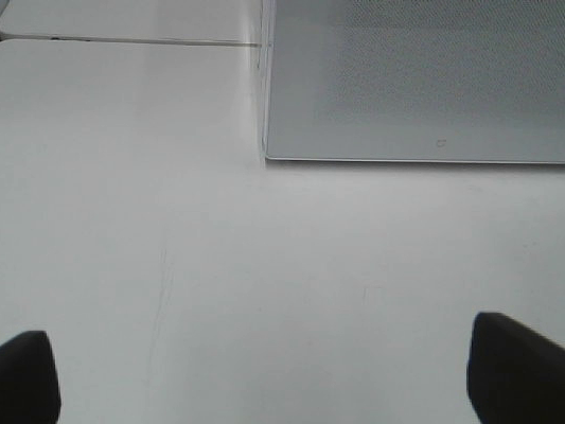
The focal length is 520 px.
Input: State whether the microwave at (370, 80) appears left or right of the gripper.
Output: right
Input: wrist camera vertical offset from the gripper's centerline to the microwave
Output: up by 3.3 cm
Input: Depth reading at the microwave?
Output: 45.7 cm
